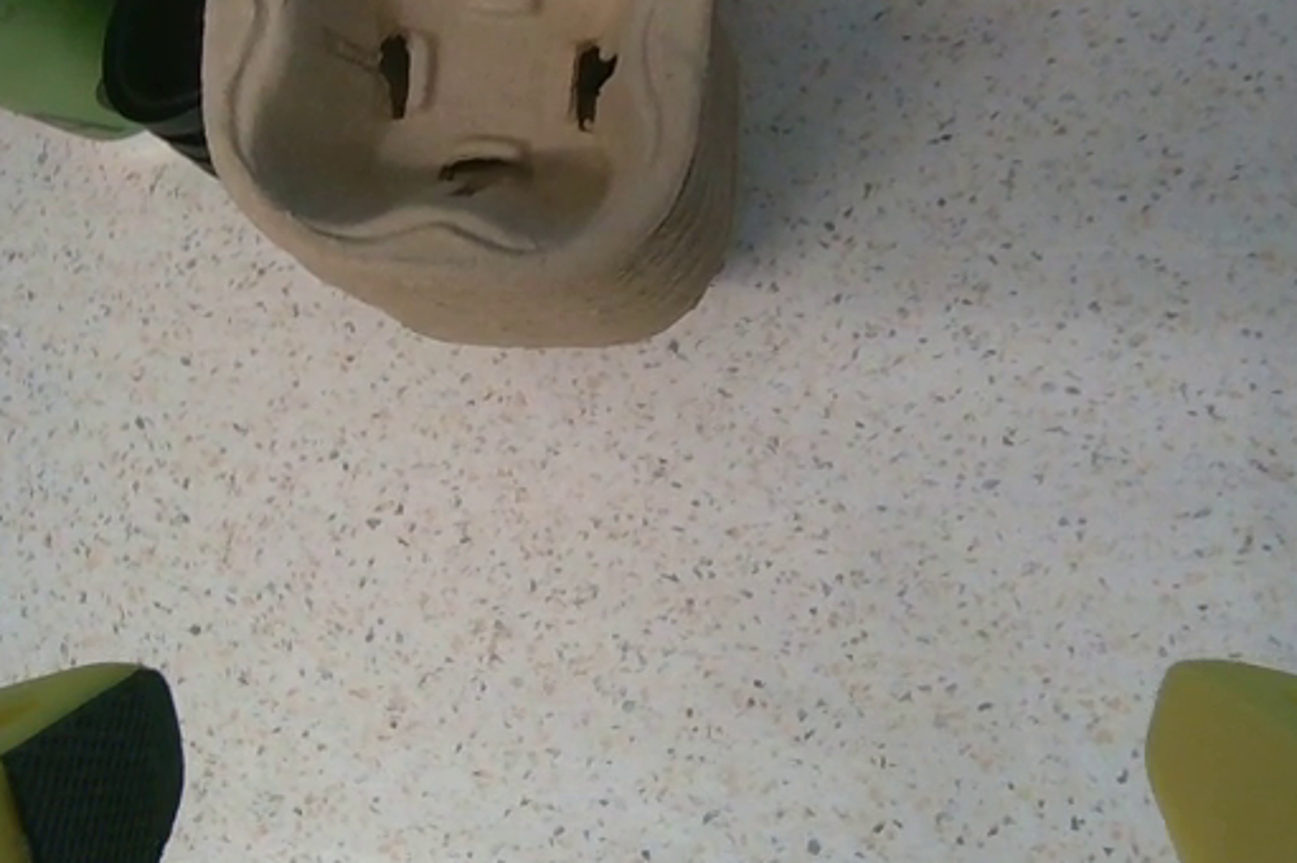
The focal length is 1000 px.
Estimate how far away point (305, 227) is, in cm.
20.7
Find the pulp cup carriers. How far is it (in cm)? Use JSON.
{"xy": [473, 105], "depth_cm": 24.5}
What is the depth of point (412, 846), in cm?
29.1
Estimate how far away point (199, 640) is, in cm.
32.1
